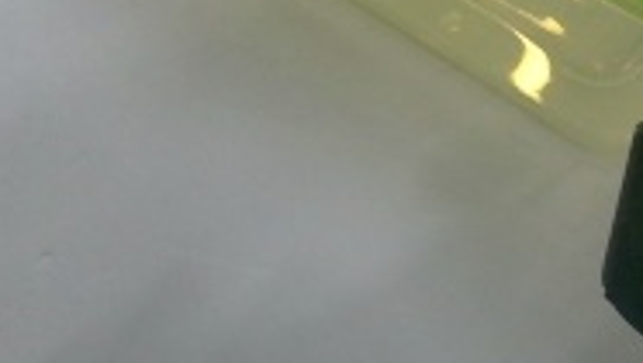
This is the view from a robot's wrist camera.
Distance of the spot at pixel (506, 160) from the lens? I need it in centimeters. 15 cm
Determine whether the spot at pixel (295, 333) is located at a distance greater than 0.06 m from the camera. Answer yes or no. yes
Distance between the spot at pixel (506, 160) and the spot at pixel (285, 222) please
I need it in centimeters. 4 cm
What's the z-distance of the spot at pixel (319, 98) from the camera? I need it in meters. 0.15 m
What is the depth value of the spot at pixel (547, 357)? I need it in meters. 0.13 m
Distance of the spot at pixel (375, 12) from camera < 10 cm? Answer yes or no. no
